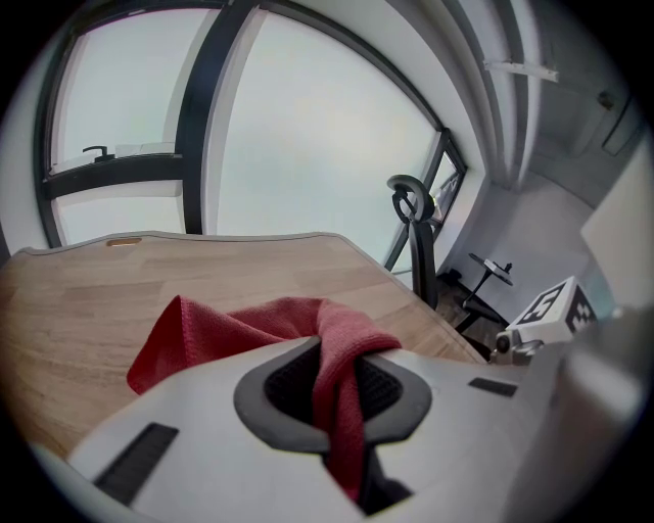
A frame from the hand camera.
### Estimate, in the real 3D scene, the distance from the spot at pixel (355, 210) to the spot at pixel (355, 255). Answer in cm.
75.0 cm

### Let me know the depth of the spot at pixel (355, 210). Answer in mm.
1109 mm

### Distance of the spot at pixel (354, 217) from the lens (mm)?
1137 mm

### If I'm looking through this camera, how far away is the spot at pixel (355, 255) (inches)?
18.3 in

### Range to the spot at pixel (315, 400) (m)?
0.076 m

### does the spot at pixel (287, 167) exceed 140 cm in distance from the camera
no

